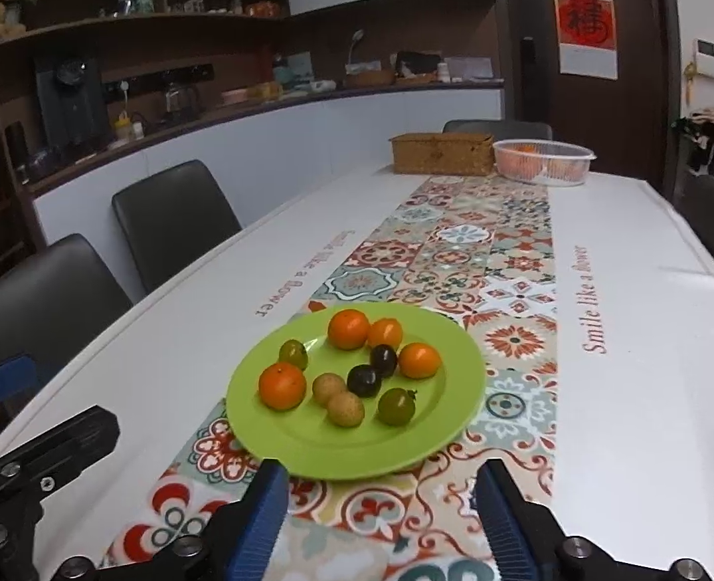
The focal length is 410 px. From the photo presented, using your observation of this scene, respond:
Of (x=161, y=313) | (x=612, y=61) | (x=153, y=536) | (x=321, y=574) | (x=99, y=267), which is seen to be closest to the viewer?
(x=321, y=574)

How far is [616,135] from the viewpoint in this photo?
1.869m

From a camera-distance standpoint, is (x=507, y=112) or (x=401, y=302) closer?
(x=401, y=302)

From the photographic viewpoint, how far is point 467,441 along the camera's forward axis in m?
0.278

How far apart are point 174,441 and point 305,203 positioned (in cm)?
69.9

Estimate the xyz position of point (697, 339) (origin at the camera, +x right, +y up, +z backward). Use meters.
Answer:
(0.372, -0.036, -0.333)

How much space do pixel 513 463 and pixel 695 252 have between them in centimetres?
56.5

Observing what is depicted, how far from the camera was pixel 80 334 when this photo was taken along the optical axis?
763 mm

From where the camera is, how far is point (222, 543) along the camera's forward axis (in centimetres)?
7.3

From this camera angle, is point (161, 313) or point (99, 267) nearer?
point (161, 313)

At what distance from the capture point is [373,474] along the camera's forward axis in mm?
243

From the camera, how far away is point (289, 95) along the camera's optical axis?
2.061 m

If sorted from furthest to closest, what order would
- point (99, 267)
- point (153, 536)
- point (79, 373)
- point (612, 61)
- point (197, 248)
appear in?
point (612, 61) > point (197, 248) > point (99, 267) > point (79, 373) > point (153, 536)

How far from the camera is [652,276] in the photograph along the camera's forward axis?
46.1 centimetres

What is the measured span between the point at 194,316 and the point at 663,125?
2428 mm

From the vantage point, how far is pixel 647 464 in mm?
223

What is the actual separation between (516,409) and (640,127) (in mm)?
2326

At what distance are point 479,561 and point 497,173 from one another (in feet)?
3.179

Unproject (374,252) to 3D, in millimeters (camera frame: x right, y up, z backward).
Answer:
(25, 57, -609)

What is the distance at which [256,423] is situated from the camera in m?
0.306

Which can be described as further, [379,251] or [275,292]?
[379,251]

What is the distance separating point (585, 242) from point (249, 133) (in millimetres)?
1332

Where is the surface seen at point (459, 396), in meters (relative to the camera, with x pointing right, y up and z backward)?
(0.078, -0.080, -0.298)
